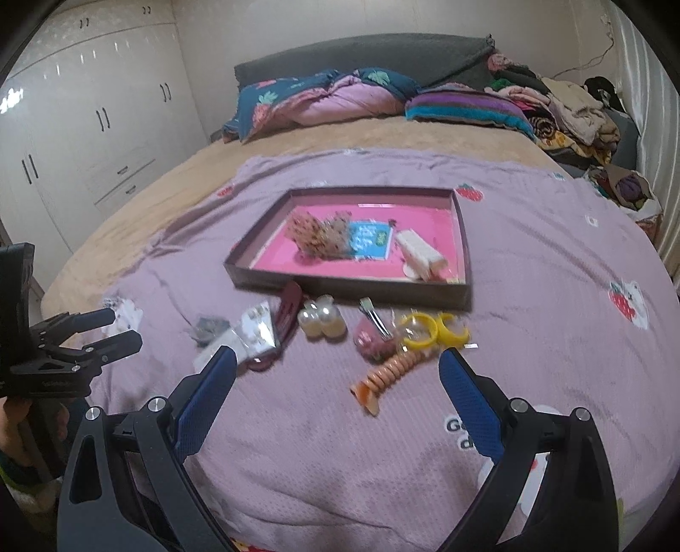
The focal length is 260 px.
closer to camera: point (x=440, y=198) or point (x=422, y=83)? point (x=440, y=198)
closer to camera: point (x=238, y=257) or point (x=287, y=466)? point (x=287, y=466)
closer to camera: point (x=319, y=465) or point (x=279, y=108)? point (x=319, y=465)
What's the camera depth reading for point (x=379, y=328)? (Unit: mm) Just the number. 227
